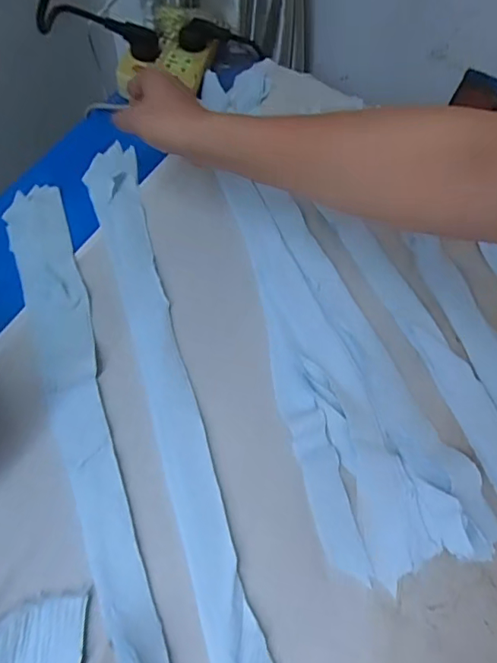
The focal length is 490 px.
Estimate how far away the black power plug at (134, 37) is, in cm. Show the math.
Edges: (105, 27), (159, 44)
Physical size: about 7.4 cm
Apparent size = sqrt((159 - 105)^2 + (44 - 27)^2) = 57 px
Depth = focal length * physical size / apparent size = 490 * 7.4 / 57 = 63.6 cm
